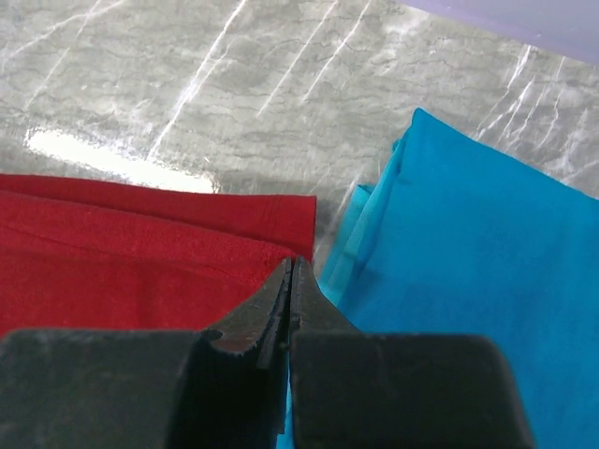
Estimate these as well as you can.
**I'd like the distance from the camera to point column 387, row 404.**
3.0 centimetres

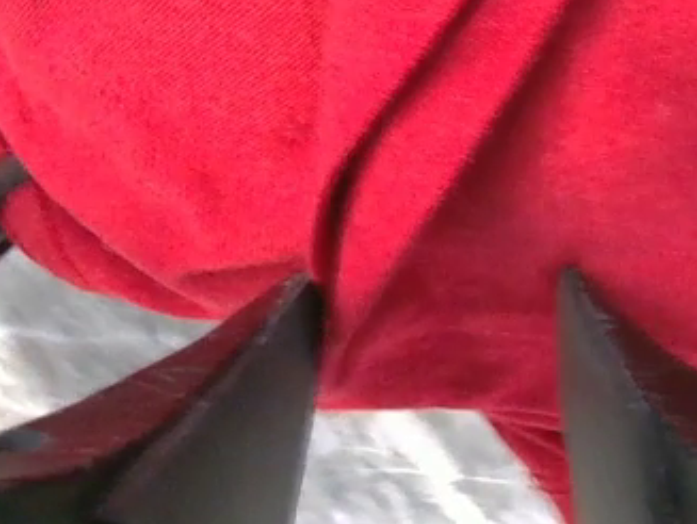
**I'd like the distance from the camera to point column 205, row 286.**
16.4 centimetres

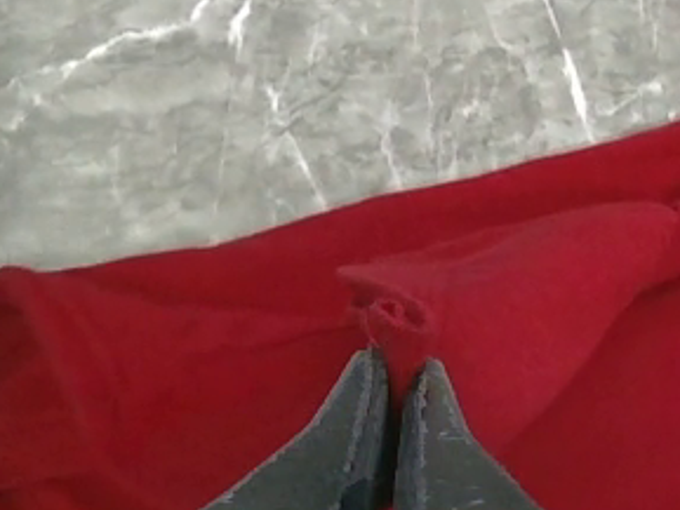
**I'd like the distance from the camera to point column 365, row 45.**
37.6 centimetres

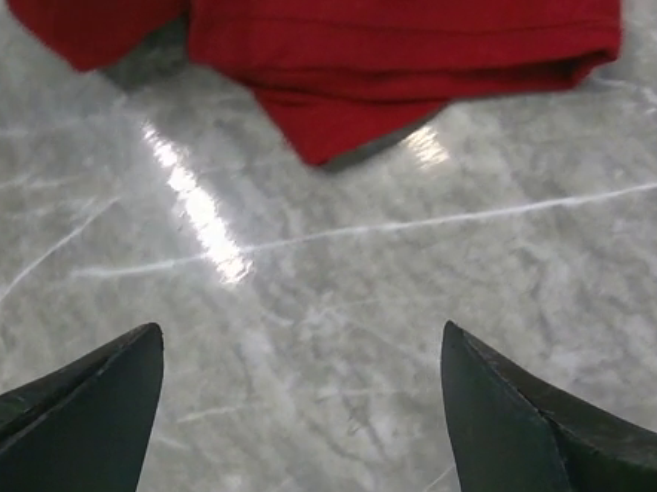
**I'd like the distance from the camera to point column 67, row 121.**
30.4 centimetres

